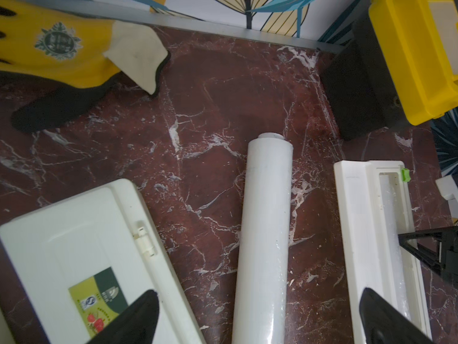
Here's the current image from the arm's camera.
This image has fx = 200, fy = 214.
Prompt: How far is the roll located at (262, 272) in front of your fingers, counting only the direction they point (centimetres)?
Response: 11.3

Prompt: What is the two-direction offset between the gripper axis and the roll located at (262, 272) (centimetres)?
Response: right: 0.5; down: 11.8

